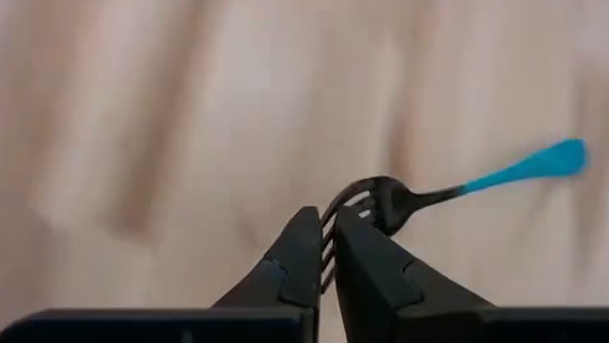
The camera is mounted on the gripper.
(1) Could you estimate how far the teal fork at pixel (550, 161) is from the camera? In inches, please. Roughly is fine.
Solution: Approximately 8 in.
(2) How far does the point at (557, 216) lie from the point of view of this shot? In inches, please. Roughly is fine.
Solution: About 8 in.
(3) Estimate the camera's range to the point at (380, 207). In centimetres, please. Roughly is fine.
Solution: 18 cm, roughly.
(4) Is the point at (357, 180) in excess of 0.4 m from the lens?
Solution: No.
